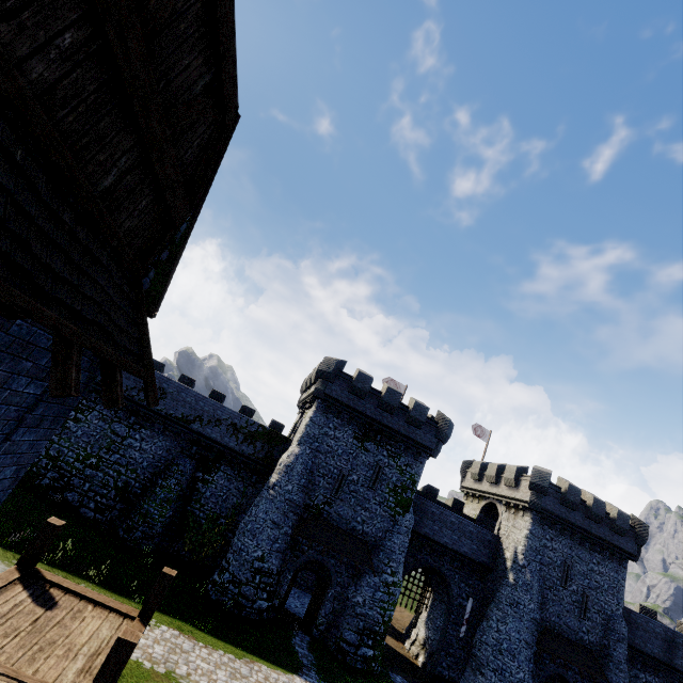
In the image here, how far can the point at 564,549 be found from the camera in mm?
27625

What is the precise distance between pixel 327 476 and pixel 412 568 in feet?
36.3

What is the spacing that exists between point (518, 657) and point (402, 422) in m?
17.5

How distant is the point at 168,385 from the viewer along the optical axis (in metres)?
26.0

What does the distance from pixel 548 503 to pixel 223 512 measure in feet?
84.1

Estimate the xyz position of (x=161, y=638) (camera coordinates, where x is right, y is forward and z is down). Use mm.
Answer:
(-7660, 14547, 12660)

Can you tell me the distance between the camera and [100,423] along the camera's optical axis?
24.7m

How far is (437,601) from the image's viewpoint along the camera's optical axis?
95.4 feet

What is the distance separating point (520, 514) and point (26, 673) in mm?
31972

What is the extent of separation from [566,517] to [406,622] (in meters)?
20.7

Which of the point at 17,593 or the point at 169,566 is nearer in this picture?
the point at 17,593

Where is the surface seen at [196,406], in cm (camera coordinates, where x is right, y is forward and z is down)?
(-1107, 2614, 494)

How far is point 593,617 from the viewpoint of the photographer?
26719 mm

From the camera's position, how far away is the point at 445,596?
1110 inches

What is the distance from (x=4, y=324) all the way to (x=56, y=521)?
299 inches

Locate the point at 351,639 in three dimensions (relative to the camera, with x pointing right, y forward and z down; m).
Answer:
(0.64, 21.64, 18.90)

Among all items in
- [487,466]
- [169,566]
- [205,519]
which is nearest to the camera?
[169,566]

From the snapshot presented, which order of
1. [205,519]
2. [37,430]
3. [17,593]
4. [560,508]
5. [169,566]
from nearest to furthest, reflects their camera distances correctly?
[37,430] < [17,593] < [169,566] < [205,519] < [560,508]

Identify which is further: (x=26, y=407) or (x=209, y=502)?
(x=209, y=502)

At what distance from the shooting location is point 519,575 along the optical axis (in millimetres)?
26188

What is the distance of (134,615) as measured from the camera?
8195 millimetres

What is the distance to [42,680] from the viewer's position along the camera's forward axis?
5.46 meters

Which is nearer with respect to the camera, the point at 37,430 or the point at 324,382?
the point at 37,430
